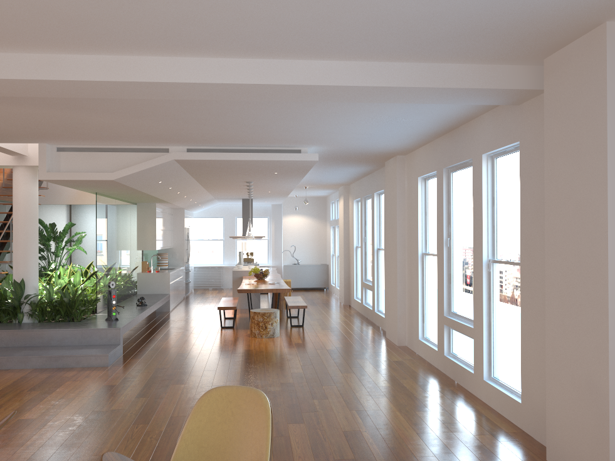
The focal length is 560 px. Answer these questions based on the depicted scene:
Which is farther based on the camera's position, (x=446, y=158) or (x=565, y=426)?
(x=446, y=158)

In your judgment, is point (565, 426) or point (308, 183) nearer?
point (565, 426)

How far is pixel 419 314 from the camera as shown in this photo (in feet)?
23.9

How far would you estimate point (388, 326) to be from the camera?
8.43 m

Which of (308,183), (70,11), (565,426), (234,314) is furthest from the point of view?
(308,183)

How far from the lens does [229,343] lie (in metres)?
8.11

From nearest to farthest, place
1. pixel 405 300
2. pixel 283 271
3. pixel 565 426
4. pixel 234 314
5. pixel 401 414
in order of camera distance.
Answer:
1. pixel 565 426
2. pixel 401 414
3. pixel 405 300
4. pixel 234 314
5. pixel 283 271

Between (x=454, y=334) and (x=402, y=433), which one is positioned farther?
(x=454, y=334)

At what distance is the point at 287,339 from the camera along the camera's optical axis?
839 centimetres

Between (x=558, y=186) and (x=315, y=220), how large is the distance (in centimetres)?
1285

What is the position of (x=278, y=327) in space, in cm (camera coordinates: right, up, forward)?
(-46, -152, 865)

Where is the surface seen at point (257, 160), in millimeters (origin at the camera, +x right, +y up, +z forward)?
(-626, 883, 7026)

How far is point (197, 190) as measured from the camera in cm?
1107

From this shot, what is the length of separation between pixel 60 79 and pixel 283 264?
12.8 metres

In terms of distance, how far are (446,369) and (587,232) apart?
3.26 meters

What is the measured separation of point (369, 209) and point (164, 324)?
438 cm

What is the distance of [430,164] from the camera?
6802mm

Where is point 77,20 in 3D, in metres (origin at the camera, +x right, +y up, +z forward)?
(-1.30, 1.19, 3.15)

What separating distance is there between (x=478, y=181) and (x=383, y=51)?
2.12 m

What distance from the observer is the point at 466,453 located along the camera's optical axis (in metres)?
4.00

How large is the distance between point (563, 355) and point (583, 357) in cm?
23

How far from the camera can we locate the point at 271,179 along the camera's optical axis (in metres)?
9.38

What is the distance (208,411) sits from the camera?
9.92ft
